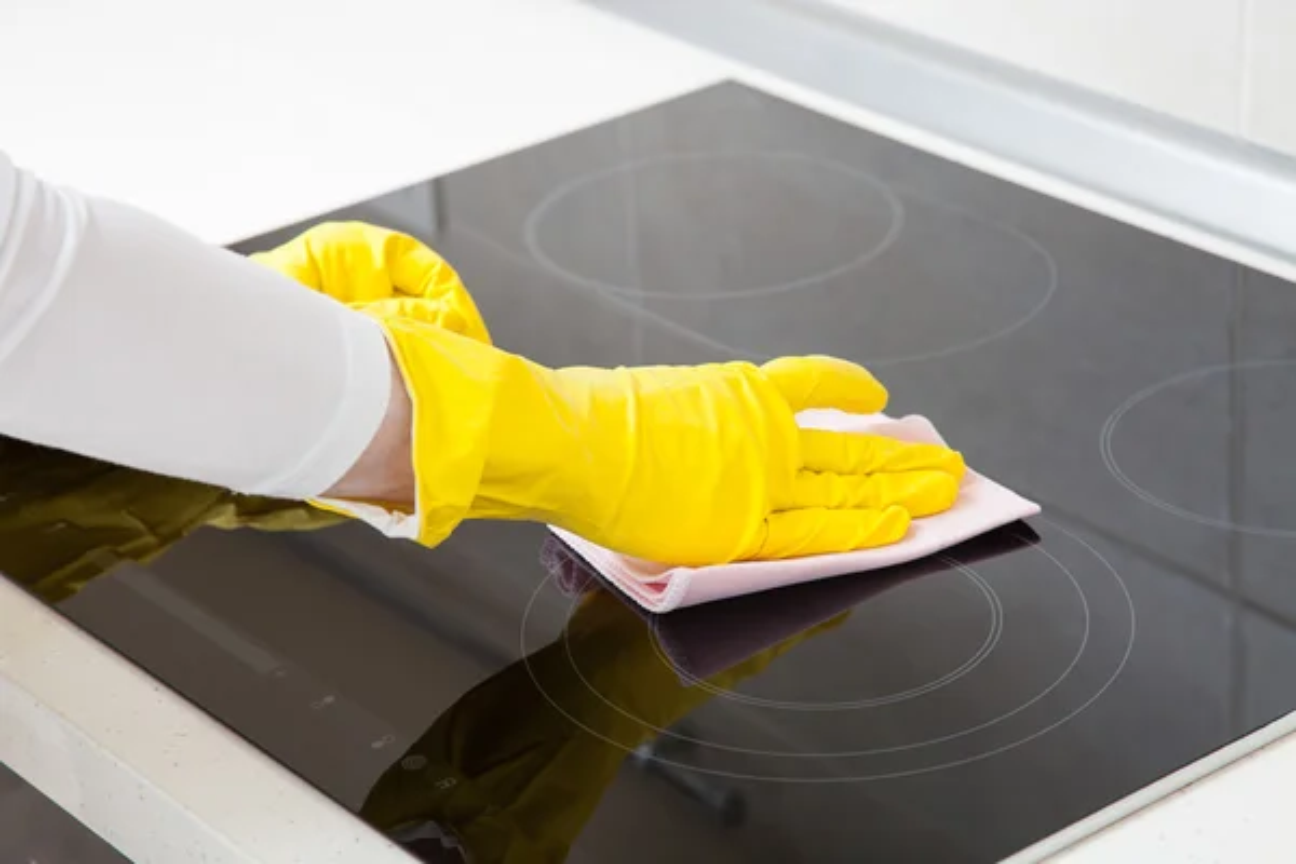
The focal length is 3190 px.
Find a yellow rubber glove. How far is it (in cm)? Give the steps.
Pixel: (657, 452)
Opposite edges: (415, 422), (955, 491)
Apparent size = √((955 - 415)² + (491 - 422)²) = 544 px
Actual size ≈ 24.2 cm
Depth = focal length · actual size / apparent size = 3190 · 24.2 / 544 = 141.9 cm
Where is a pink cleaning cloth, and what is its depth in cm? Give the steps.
Pixel: (770, 575)
Opposite edges: (614, 584), (1033, 502)
Apparent size = √((1033 - 614)² + (584 - 502)²) = 427 px
Actual size ≈ 19.1 cm
Depth = focal length · actual size / apparent size = 3190 · 19.1 / 427 = 142.7 cm
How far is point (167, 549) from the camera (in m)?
1.488
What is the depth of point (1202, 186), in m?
1.753
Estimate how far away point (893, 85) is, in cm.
193.4
